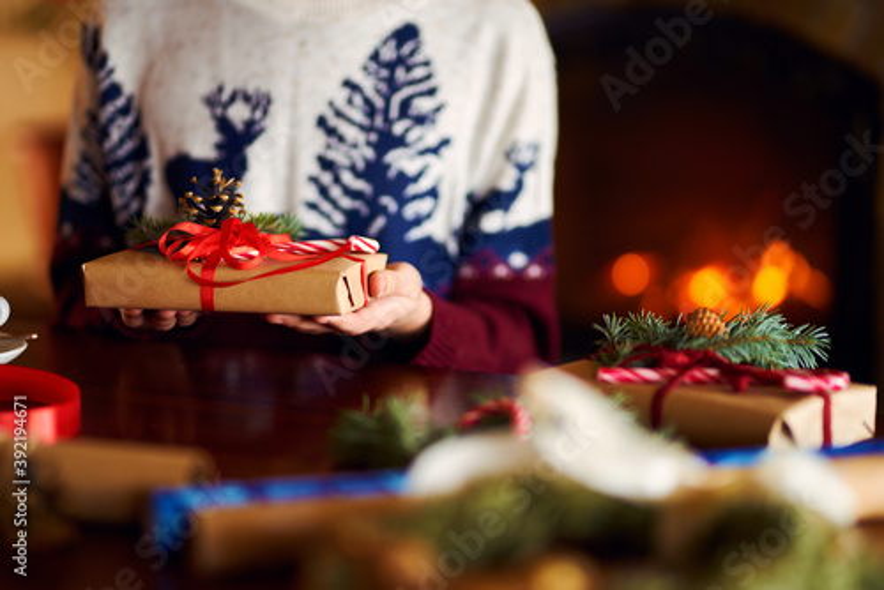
| camera-to-pine cone at (213, 202) distance | 1.36 metres |
| camera-to-wrapped gift box at (748, 414) distance | 1.01 metres |
| camera-to-small kraft gift box at (732, 380) distance | 1.06 metres |
| camera-to-evergreen sprig on table at (731, 345) distance | 1.12 metres |
| camera-to-spot at pixel (391, 456) distance | 0.94 metres |
